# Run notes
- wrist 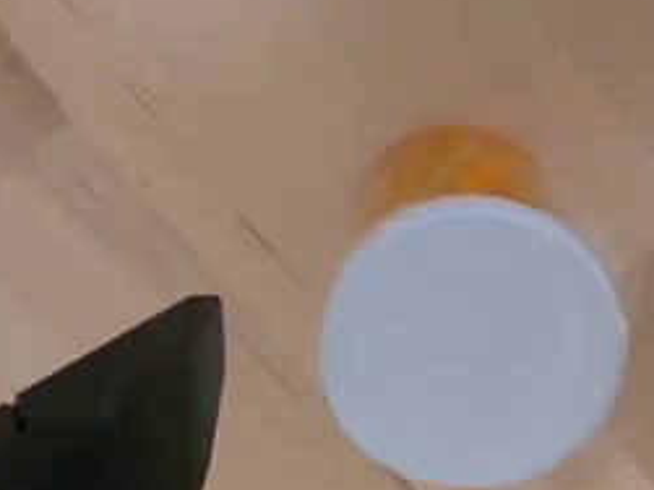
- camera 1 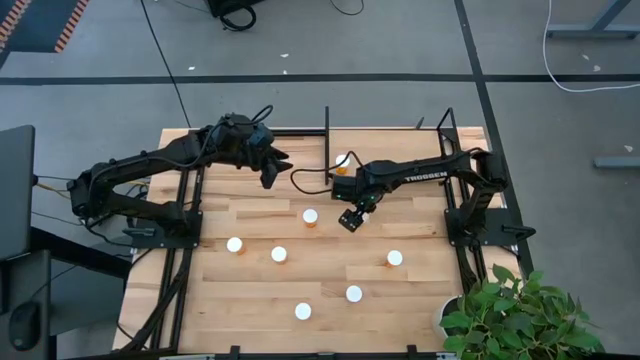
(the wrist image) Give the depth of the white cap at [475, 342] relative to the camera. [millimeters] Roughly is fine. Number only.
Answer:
123
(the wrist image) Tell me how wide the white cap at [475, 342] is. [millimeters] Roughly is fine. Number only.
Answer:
45
